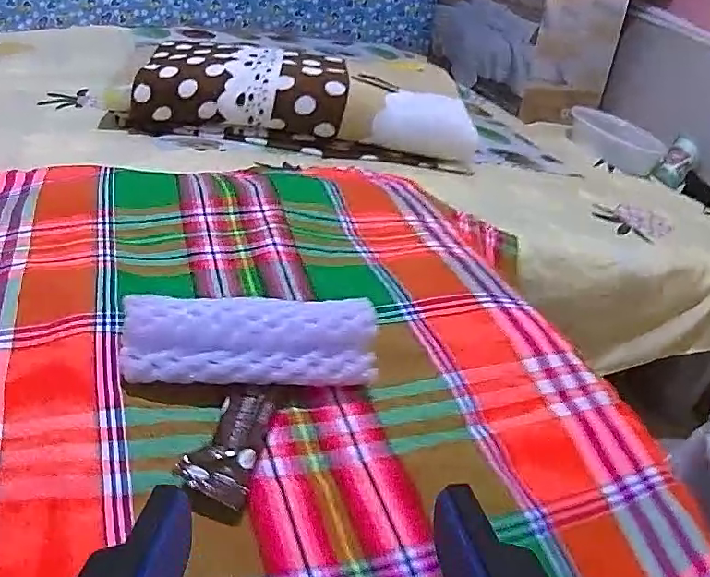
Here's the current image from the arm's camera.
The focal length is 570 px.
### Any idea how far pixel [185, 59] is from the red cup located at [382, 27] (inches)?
not visible

### Give the pixel coordinates of the brown wrapper.
[230, 450]

### What's the range from the camera to the dotted pillow located at [250, 90] (inches)?
27.3 in

